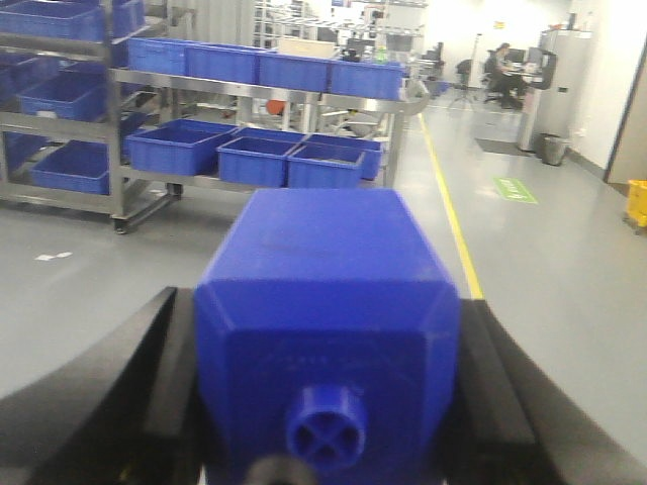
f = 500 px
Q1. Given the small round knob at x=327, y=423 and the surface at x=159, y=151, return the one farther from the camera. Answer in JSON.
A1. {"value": "surface at x=159, y=151"}

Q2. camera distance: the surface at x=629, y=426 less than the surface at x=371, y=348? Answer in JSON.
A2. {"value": false}

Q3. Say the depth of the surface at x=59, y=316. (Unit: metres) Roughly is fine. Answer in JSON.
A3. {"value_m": 1.9}

